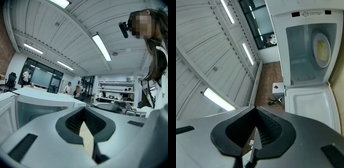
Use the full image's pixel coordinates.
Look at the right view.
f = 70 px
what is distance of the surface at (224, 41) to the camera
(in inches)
87.2
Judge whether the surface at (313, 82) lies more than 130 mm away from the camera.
yes
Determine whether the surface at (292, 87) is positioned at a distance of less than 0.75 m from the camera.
yes
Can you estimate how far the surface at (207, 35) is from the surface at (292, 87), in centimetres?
267.8
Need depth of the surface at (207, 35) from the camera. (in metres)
1.528
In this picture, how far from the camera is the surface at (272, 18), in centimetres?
13.0
